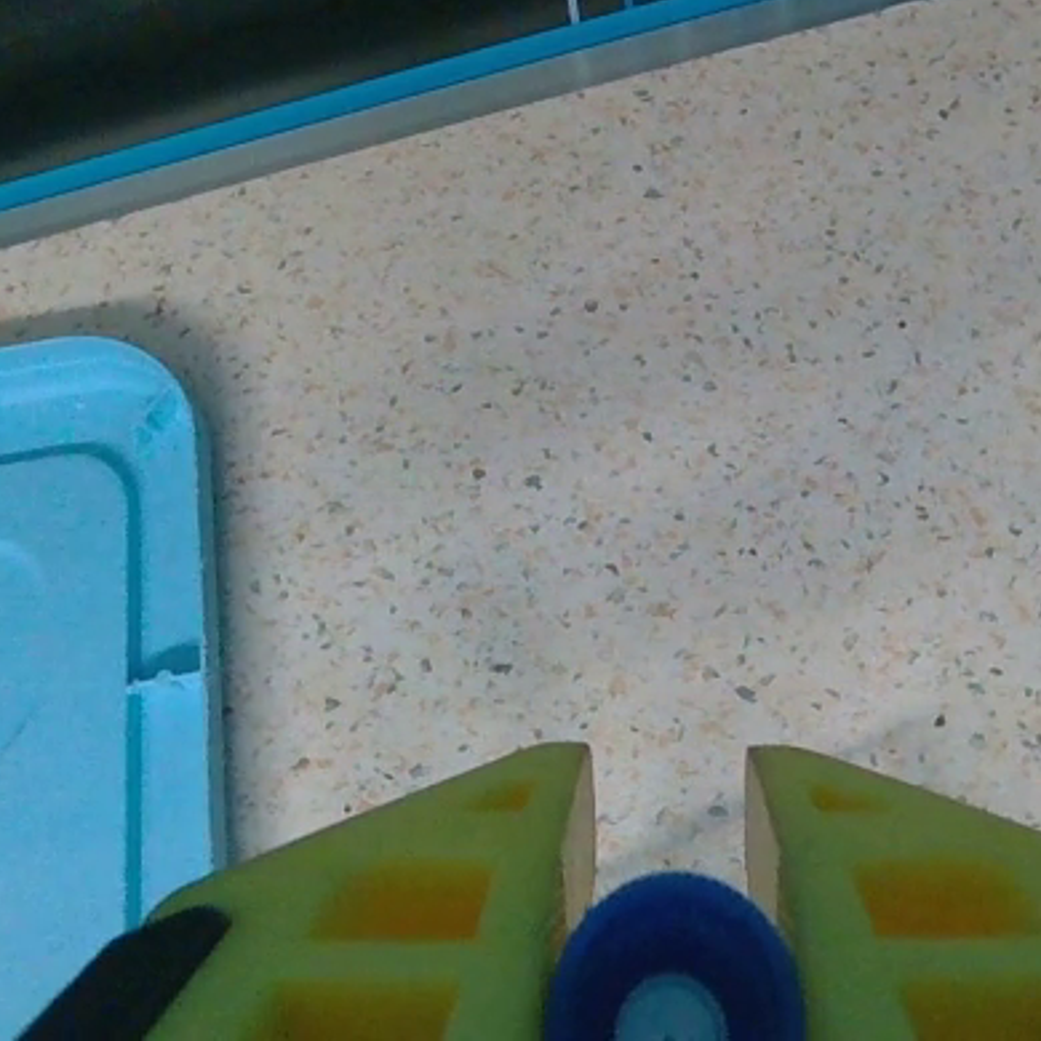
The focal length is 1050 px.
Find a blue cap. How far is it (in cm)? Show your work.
Position in the image: (676, 964)
Opposite edges: (561, 956), (791, 956)
Span in the image = 791 − 561 = 230 px
Physical span ≈ 1.4 cm
Distance from the camera = focal length × physical span ÷ span in the image = 1050 × 1.4 ÷ 230 = 6.4 cm
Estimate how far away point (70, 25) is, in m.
0.29
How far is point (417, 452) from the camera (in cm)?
26.8
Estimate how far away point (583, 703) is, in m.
0.24
